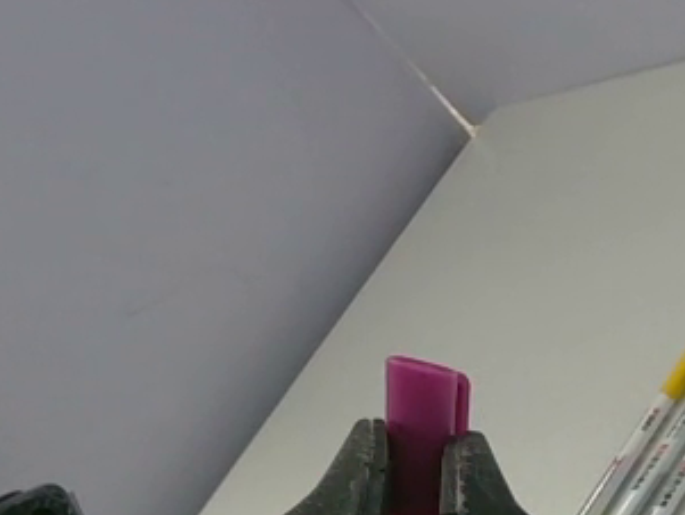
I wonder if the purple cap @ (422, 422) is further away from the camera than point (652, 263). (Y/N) N.
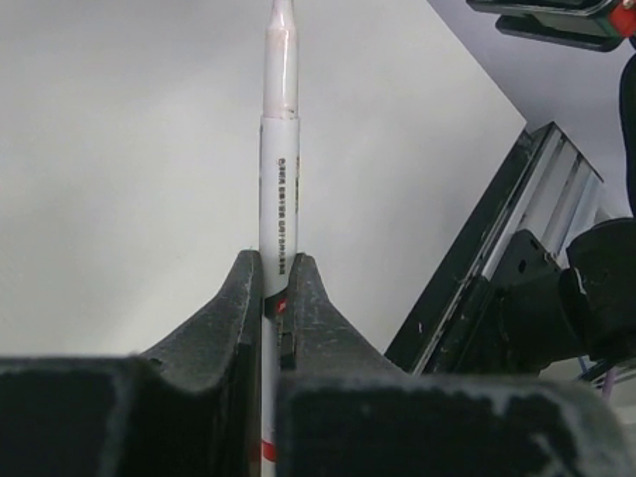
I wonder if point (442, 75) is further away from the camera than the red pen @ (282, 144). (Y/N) Y.
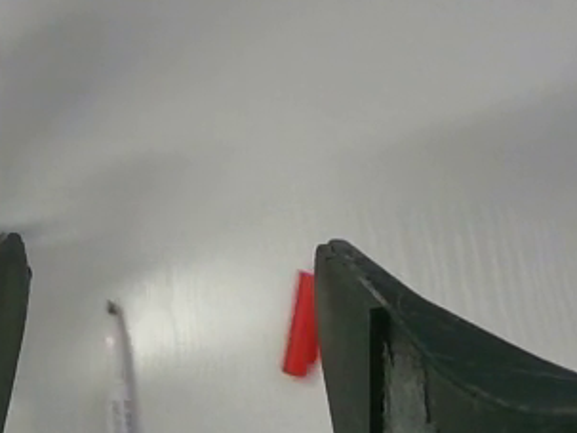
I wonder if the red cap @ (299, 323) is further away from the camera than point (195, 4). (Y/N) N.
